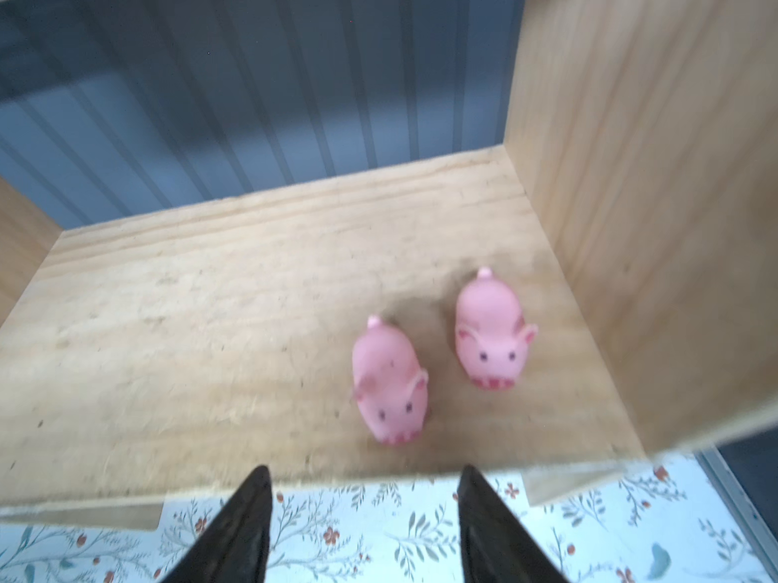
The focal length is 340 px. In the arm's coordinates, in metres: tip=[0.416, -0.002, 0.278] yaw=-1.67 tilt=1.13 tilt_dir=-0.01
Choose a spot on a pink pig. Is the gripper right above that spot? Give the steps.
Pink pig: at (494, 333)
Going straight down, the gripper lands at: (414, 541)
Offset right in the image ≈ 0.052 m
Offset up in the image ≈ 0.053 m
Image right, in the arm's axes = (cos(yaw), sin(yaw)) = (cos(-1.67), sin(-1.67)) = (-0.099, -0.995)
Image up, in the arm's axes = (-sin(yaw), cos(yaw)) = (0.995, -0.099)
Move = offset right * image right + offset up * image up = 0.052 * (-0.099, -0.995) + 0.053 * (0.995, -0.099) = (0.048, -0.057) m
New position = tip + move = (0.416, -0.002) + (0.048, -0.057) = (0.464, -0.059) m
Length of the move = sqrt(0.048^2 + (-0.057)^2) = 0.075 m
Lined up (within 0.02 m)? 0.075 >= 0.02, so no
